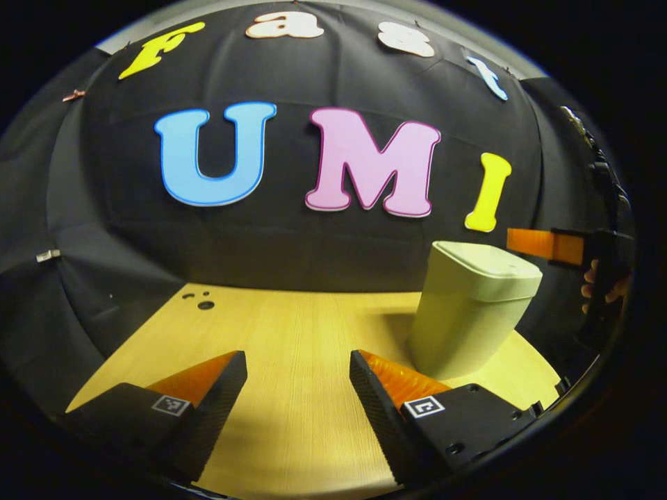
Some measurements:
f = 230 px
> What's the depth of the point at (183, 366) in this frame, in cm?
It's about 32.8 cm away.
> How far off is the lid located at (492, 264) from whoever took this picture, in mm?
I'd say 303 mm.
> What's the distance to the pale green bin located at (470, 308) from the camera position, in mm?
296 mm, roughly.
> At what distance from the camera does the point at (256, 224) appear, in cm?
It's 56.6 cm away.
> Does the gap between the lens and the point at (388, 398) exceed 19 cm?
no
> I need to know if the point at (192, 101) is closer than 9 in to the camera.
no
